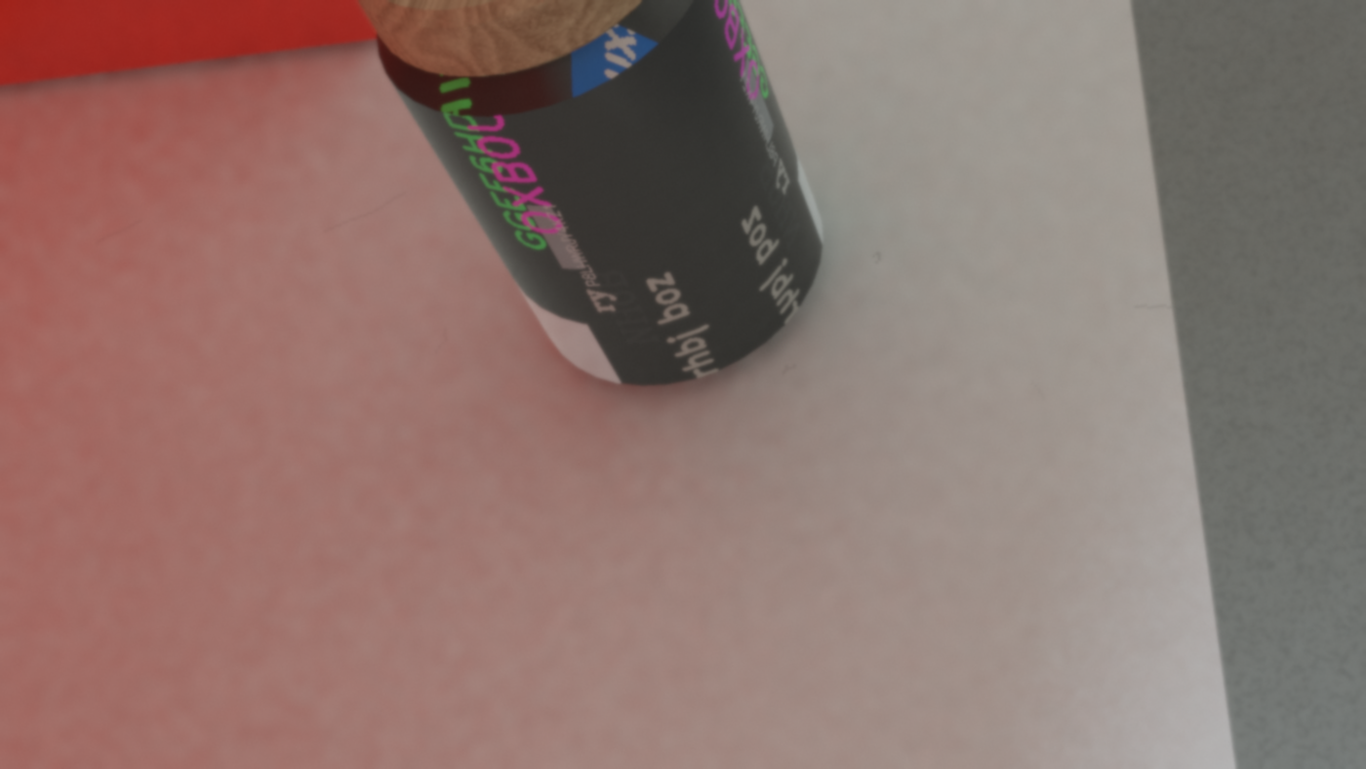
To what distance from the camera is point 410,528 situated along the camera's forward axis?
1.136ft

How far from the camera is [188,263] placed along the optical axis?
415 mm

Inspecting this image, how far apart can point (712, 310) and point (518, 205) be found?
0.047 meters

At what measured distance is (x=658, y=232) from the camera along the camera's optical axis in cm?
30.4

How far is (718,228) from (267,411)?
12.6 centimetres

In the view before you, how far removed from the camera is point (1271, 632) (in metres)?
0.903

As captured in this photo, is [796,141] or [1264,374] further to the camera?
[1264,374]

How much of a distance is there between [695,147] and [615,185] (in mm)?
16

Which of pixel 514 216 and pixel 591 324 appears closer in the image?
pixel 514 216

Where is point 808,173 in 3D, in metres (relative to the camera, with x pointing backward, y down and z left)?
(-0.369, -0.047, -0.028)

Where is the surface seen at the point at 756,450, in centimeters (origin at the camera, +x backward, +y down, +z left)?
(-33.1, 1.3, -1.5)

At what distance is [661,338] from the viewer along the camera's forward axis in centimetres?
32.7

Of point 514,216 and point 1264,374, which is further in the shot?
point 1264,374

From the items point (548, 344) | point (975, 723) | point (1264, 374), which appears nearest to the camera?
point (975, 723)

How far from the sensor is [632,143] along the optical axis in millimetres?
287

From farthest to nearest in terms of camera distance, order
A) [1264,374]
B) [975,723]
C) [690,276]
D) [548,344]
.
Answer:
[1264,374] → [548,344] → [690,276] → [975,723]

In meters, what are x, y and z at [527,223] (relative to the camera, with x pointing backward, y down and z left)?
(-0.303, -0.029, 0.028)

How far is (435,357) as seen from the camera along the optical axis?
1.219 feet

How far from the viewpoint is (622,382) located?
0.342 meters

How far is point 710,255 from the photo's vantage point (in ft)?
1.028

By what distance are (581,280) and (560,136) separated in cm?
3.9

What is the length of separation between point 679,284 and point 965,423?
0.199ft

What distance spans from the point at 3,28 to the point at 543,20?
0.258 metres
